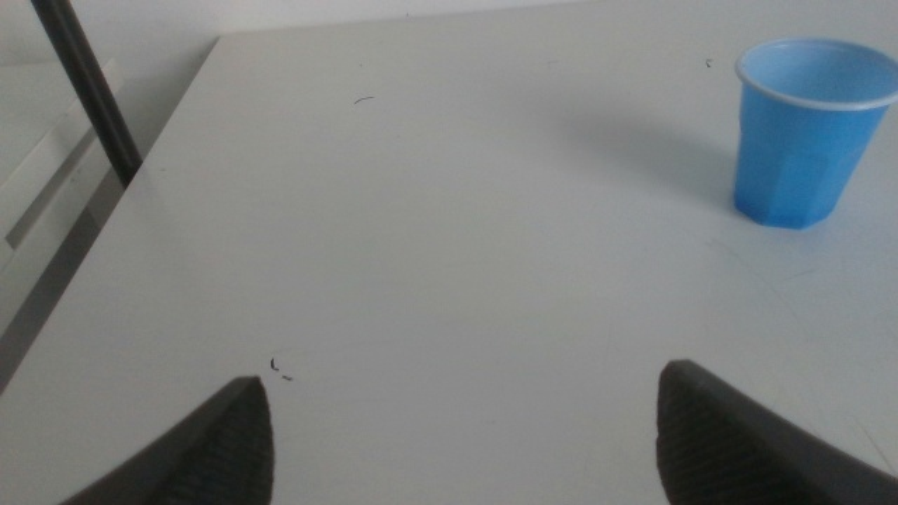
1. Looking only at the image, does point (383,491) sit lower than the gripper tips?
yes
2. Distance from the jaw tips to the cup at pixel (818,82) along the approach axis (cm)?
23.2
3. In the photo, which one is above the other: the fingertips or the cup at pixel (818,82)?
the cup at pixel (818,82)
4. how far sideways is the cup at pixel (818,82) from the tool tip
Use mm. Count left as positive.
-184
